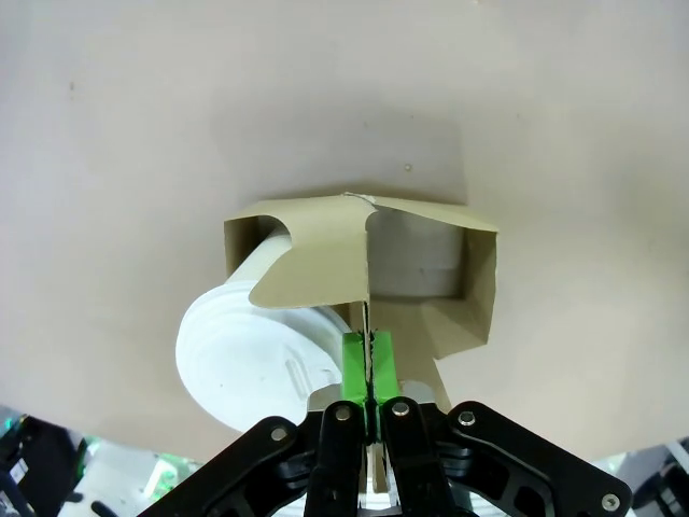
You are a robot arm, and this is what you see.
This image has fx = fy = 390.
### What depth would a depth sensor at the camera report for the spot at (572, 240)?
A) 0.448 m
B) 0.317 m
B) 0.317 m

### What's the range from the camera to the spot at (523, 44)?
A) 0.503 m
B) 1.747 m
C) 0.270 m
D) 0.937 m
C) 0.270 m

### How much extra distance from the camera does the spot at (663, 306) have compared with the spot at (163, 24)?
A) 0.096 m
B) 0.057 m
B) 0.057 m

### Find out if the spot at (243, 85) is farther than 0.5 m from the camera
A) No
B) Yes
A) No

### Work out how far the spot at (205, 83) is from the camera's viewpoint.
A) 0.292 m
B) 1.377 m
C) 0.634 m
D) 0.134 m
A) 0.292 m

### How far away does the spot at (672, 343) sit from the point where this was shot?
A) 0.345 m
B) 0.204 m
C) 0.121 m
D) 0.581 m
A) 0.345 m

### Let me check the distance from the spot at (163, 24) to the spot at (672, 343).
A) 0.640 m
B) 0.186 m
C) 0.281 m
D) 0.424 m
A) 0.640 m

